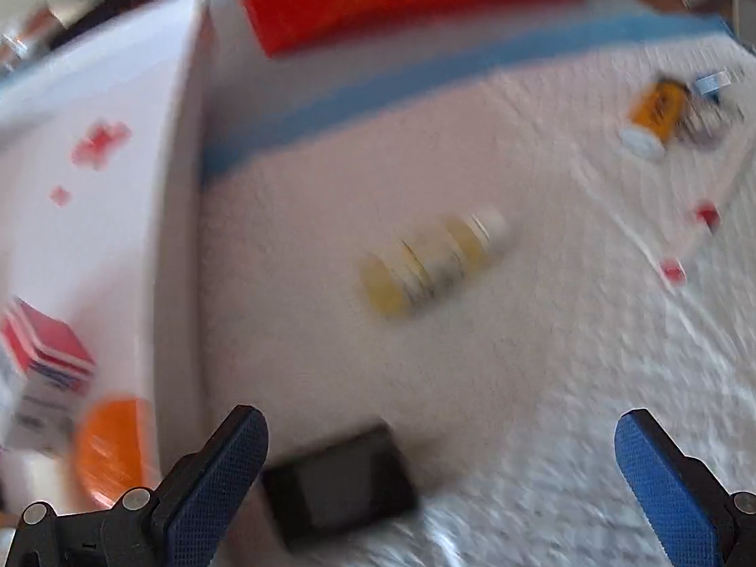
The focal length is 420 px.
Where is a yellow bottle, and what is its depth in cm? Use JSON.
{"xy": [433, 263], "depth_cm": 13.9}
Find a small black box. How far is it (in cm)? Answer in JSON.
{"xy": [339, 488], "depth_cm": 10.6}
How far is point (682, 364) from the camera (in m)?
0.140
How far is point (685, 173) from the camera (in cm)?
18.4
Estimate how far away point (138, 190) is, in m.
0.152
